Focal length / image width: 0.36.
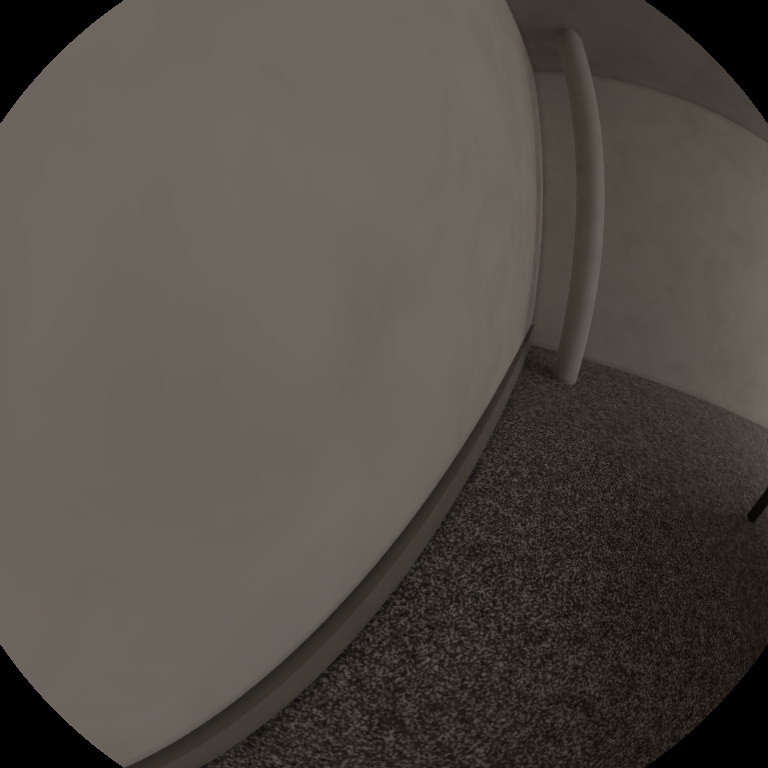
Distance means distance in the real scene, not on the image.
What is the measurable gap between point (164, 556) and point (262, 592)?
188mm

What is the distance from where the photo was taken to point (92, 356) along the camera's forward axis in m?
0.109

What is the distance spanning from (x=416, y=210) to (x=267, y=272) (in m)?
0.274

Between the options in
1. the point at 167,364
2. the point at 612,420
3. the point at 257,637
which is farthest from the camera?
the point at 612,420

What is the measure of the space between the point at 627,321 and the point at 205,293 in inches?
132.95

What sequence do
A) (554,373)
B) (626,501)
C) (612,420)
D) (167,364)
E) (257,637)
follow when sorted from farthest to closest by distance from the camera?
(554,373) → (612,420) → (626,501) → (257,637) → (167,364)

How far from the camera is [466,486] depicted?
46.85 inches

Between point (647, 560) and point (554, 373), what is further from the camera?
point (554, 373)

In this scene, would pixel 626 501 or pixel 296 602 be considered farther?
pixel 626 501

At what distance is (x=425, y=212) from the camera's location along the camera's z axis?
390mm

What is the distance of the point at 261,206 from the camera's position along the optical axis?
0.599 ft

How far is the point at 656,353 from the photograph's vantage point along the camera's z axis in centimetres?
198.9

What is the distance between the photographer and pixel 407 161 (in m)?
0.313

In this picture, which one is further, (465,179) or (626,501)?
(626,501)

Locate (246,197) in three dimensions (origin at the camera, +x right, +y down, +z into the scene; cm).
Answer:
(-10.9, -14.8, 16.8)

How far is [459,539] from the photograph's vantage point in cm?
94.4

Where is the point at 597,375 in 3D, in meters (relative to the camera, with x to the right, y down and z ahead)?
(2.113, -0.084, 2.206)

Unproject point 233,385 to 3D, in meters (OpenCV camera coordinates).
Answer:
(-0.128, 0.001, 0.215)

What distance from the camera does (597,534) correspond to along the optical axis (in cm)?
84.1

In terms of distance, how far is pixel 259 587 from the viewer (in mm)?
289

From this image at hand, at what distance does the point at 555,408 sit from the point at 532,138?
6.616ft

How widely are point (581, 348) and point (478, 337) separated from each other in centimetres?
169.6

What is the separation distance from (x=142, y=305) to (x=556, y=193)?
10.873ft
